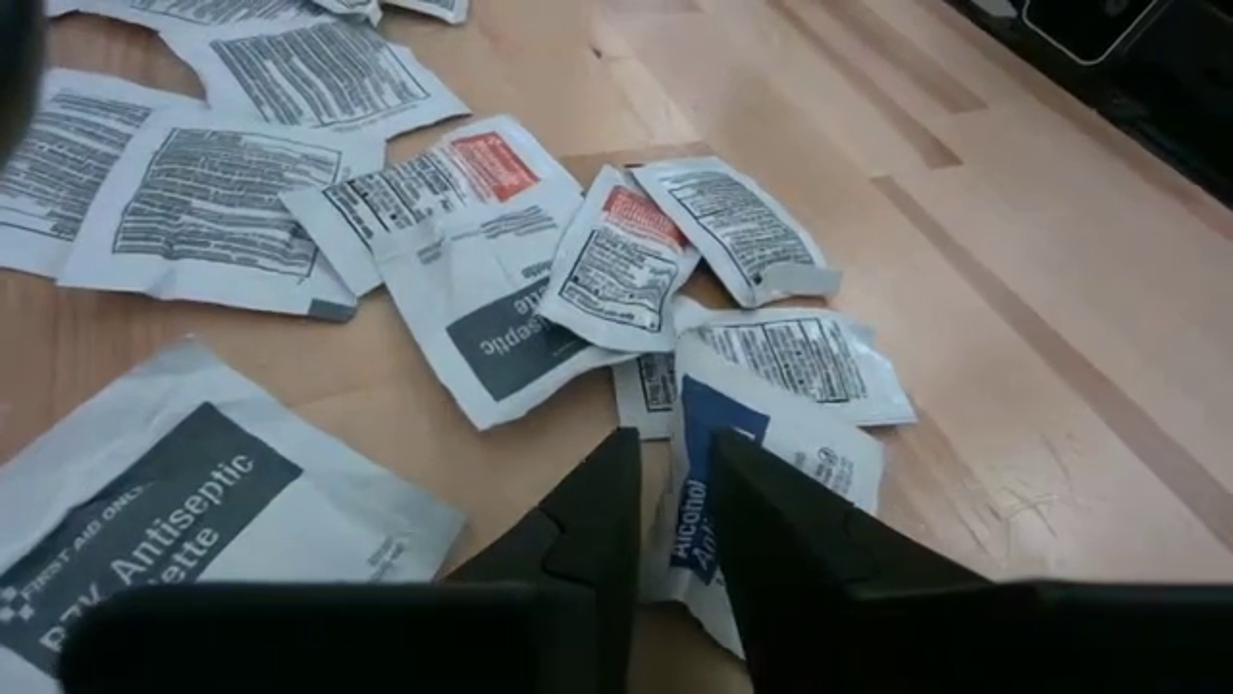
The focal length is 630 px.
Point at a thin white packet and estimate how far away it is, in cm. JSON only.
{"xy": [627, 257], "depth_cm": 13.8}
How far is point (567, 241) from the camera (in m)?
0.136
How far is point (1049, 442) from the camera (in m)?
0.136
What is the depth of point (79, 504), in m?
0.088
